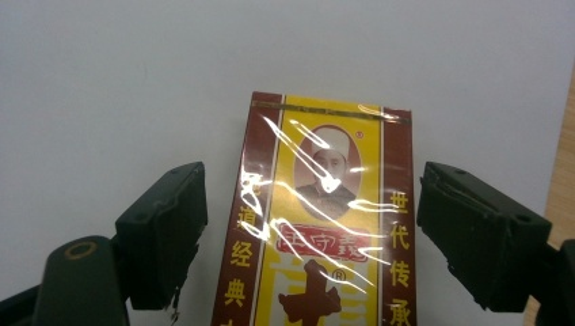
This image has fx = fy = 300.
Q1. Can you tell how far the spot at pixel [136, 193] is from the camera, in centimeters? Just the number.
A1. 11.9

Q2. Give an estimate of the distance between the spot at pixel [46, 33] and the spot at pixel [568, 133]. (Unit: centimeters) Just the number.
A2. 25.6

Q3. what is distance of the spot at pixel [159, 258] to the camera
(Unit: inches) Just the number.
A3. 2.5

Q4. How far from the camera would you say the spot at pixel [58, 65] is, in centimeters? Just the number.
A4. 13.9

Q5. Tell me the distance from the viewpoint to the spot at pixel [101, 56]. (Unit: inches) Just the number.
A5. 5.6

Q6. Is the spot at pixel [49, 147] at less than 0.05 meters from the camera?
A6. nope

